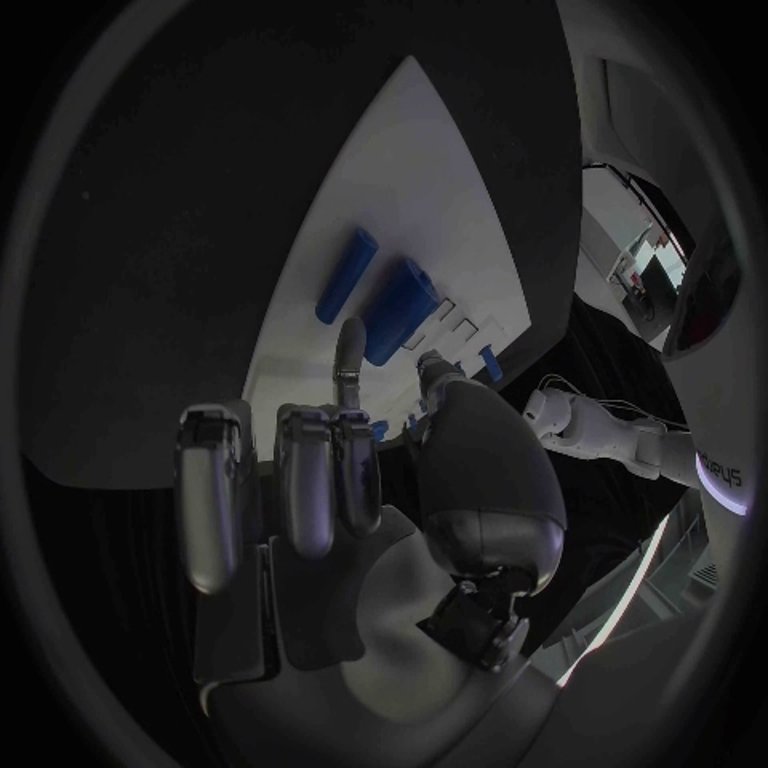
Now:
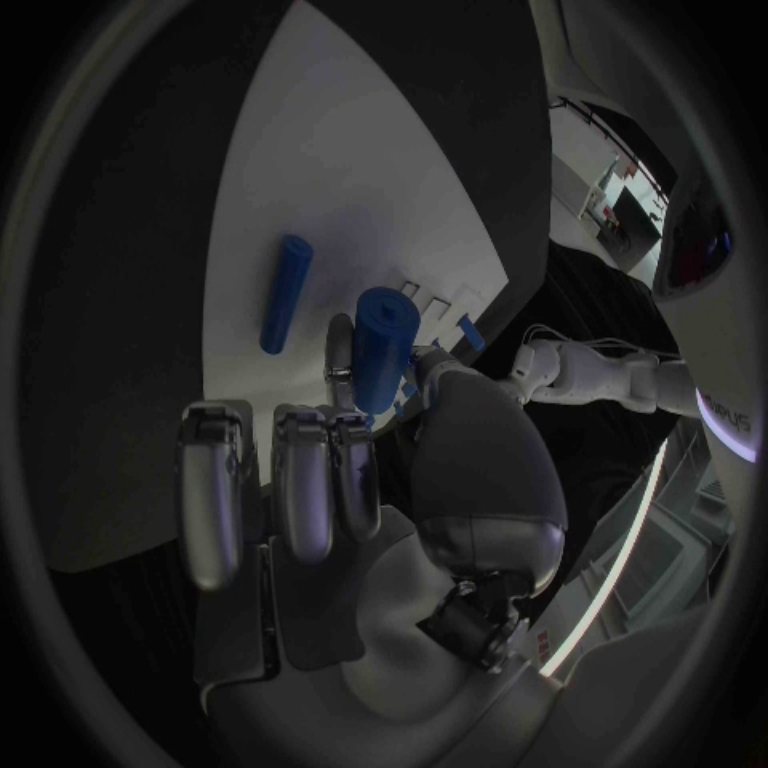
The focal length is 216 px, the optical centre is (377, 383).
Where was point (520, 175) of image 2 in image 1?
[553, 226]
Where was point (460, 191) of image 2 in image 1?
[499, 229]
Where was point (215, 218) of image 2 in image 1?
[308, 192]
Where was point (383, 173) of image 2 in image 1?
[442, 200]
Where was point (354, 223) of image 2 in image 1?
[412, 234]
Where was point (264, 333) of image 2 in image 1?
[321, 305]
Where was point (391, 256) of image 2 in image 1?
[435, 272]
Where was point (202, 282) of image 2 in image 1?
[281, 241]
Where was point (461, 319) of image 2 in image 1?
[484, 348]
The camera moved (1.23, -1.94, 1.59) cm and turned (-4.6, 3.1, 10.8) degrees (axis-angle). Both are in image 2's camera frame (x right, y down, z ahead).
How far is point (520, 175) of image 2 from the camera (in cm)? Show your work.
In image 1: (553, 226)
Lens distortion: too large to triangulate
Estimated depth ≈ 14.0 cm
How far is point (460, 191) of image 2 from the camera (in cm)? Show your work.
In image 1: (499, 229)
Lens distortion: too large to triangulate
Estimated depth ≈ 12.2 cm
